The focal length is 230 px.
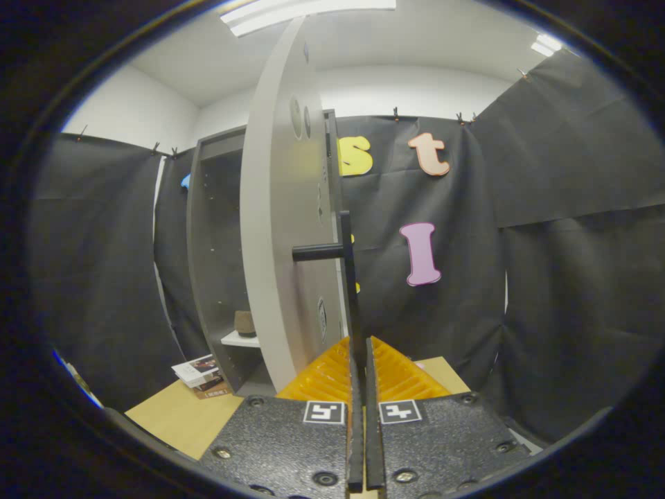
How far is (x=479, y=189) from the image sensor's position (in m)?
0.955

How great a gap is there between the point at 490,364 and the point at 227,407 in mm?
1331

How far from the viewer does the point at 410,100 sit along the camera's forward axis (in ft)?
3.766

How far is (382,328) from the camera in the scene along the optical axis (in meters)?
0.992

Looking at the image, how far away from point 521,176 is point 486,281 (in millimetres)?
618

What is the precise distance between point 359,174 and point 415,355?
3.543 ft

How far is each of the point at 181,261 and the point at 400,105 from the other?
1673mm

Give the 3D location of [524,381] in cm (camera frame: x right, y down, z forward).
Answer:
(92.0, 74.5, 60.9)

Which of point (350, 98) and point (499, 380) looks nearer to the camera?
point (499, 380)

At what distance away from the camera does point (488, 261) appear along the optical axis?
0.936m

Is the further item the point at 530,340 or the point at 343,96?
the point at 343,96

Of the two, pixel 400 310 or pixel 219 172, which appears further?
pixel 400 310

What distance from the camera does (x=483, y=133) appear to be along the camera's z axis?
87.6 centimetres

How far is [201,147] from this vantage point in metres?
0.517

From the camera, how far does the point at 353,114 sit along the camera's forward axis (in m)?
1.220

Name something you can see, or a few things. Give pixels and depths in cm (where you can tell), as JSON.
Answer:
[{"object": "grey shoe cabinet", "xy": [205, 229], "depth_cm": 54.8}, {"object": "thin black bar handle", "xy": [347, 263]}, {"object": "wooden table", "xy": [179, 416]}, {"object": "white shelf", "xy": [237, 340], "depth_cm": 51.0}]

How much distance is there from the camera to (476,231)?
956mm

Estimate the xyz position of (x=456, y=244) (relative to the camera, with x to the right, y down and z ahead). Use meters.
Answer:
(0.594, -0.034, 0.975)
